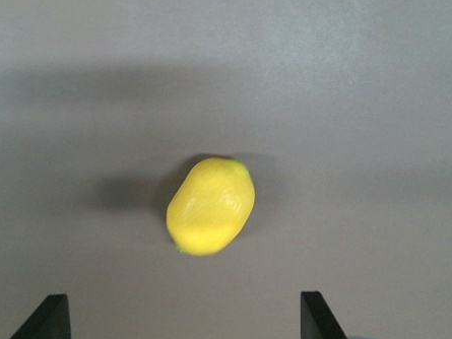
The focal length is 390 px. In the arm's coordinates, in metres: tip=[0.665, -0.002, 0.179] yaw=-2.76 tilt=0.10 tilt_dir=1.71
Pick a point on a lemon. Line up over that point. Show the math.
Lemon: pixel (210, 208)
Going straight down, the gripper lands at: (199, 199)
Gap right in the image ≈ 0.008 m
Gap up in the image ≈ -0.007 m
Image right, in the arm's axes = (cos(yaw), sin(yaw)) = (cos(-2.76), sin(-2.76)) = (-0.928, -0.372)
Image up, in the arm's axes = (-sin(yaw), cos(yaw)) = (0.372, -0.928)
Move = gap right · image right + gap up · image up = 0.008 · (-0.928, -0.372) + (-0.007) · (0.372, -0.928) = (-0.010, 0.004) m
New position = tip + move = (0.665, -0.002) + (-0.010, 0.004) = (0.655, 0.002) m
Length of the move = √((-0.010)² + 0.004²) = 0.011 m
Lined up before the move (within 0.02 m)? 0.011 < 0.02, so yes
